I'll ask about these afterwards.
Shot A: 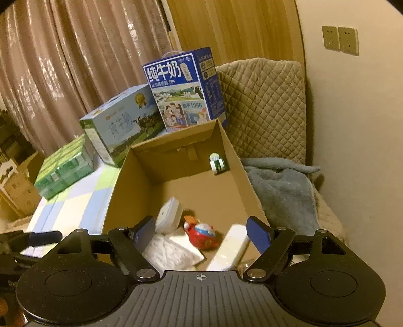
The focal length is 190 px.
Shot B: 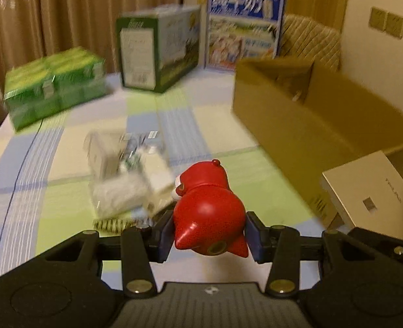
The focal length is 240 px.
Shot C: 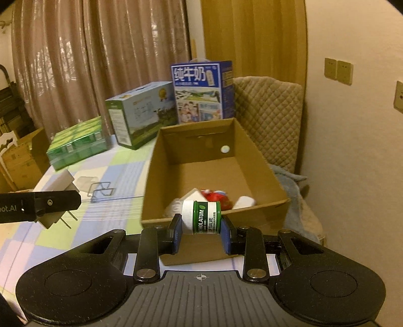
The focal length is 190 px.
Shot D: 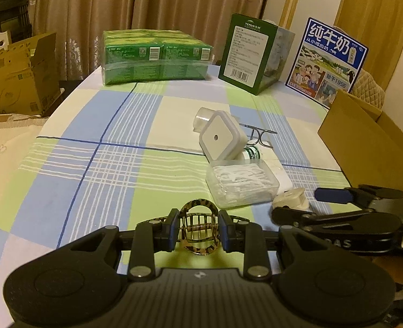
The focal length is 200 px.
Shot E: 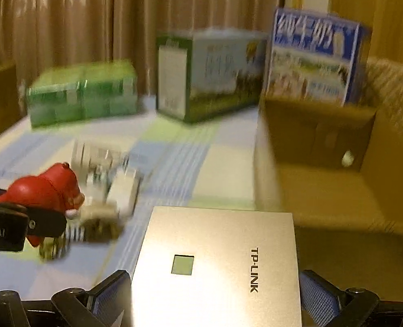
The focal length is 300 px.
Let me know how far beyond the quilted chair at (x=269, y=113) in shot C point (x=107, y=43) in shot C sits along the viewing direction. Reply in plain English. The range offset of point (x=107, y=43) in shot C beyond the quilted chair at (x=269, y=113) in shot C is 36.6 centimeters.
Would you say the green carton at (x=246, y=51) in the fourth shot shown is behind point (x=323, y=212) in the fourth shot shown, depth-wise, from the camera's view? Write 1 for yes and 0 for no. 1
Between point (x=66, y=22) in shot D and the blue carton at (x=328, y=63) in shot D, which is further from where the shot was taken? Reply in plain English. From the camera's viewpoint, the farther of the blue carton at (x=328, y=63) in shot D and point (x=66, y=22) in shot D is point (x=66, y=22) in shot D.
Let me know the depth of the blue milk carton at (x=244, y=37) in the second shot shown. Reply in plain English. From where the picture was taken, the blue milk carton at (x=244, y=37) in the second shot shown is about 64.1 centimeters away.
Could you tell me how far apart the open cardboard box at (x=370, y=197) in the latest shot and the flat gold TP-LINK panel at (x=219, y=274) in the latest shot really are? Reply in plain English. The segment joining the open cardboard box at (x=370, y=197) in the latest shot and the flat gold TP-LINK panel at (x=219, y=274) in the latest shot has a length of 42.4 centimeters.
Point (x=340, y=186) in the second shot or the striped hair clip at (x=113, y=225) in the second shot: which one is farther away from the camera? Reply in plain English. Comparing point (x=340, y=186) in the second shot with the striped hair clip at (x=113, y=225) in the second shot, the object at greater depth is the striped hair clip at (x=113, y=225) in the second shot.
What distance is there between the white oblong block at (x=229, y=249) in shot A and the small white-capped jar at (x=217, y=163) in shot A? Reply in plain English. The distance of the white oblong block at (x=229, y=249) in shot A from the small white-capped jar at (x=217, y=163) in shot A is about 21.4 centimeters.
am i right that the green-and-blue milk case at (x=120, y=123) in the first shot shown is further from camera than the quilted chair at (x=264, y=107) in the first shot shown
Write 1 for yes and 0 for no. 0
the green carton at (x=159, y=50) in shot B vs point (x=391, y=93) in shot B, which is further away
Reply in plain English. Between point (x=391, y=93) in shot B and the green carton at (x=159, y=50) in shot B, the one that lies farther from the camera is point (x=391, y=93) in shot B.
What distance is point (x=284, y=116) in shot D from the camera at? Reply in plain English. Point (x=284, y=116) in shot D sits 45.7 centimeters from the camera.
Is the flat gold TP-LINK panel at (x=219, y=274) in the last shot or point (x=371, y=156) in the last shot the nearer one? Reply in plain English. Depth-wise, of the flat gold TP-LINK panel at (x=219, y=274) in the last shot and point (x=371, y=156) in the last shot, the nearer is the flat gold TP-LINK panel at (x=219, y=274) in the last shot.
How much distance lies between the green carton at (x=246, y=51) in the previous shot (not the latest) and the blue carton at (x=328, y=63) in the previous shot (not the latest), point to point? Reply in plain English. The Euclidean distance from the green carton at (x=246, y=51) in the previous shot (not the latest) to the blue carton at (x=328, y=63) in the previous shot (not the latest) measures 31.7 centimeters.
